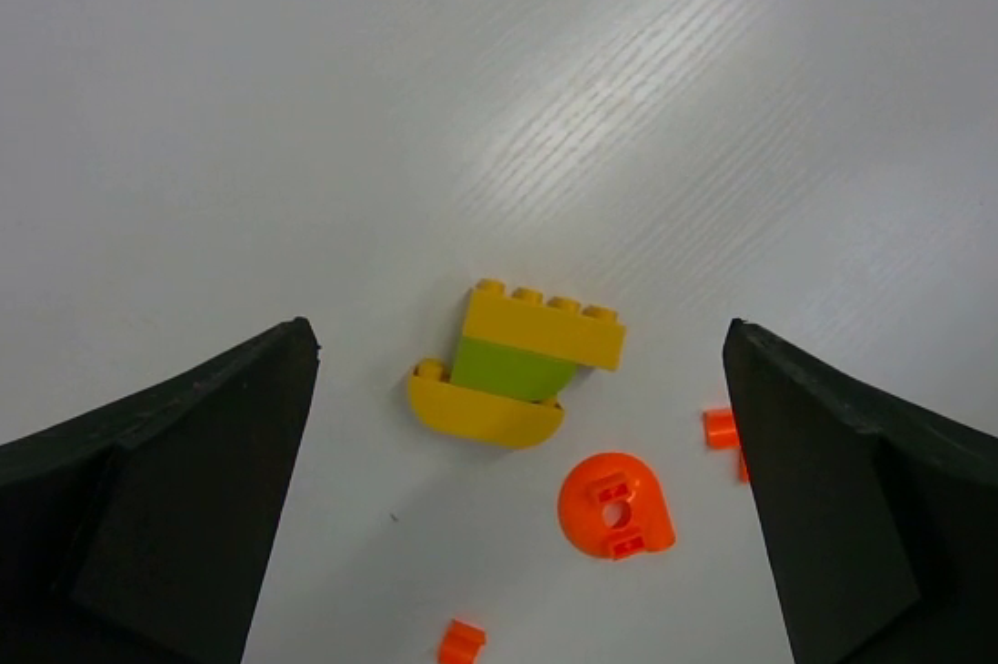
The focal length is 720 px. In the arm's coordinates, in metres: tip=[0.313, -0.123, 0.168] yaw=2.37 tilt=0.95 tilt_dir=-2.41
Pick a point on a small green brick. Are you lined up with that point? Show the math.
Small green brick: pixel (496, 368)
Spot straight below the gripper: (499, 322)
Error right in the image ≈ -0.002 m
Error up in the image ≈ -0.018 m
Image right, in the arm's axes = (cos(yaw), sin(yaw)) = (cos(2.37), sin(2.37)) = (-0.717, 0.697)
Image up, in the arm's axes = (-sin(yaw), cos(yaw)) = (-0.697, -0.717)
Move = error right × image right + error up × image up = -0.002 × (-0.717, 0.697) + (-0.018) × (-0.697, -0.717) = (0.014, 0.012) m
New position = tip + move = (0.313, -0.123) + (0.014, 0.012) = (0.327, -0.111) m
Length of the move = √(0.014² + 0.012²) = 0.018 m
Lined up (within 0.02 m)? 0.018 < 0.02, so yes
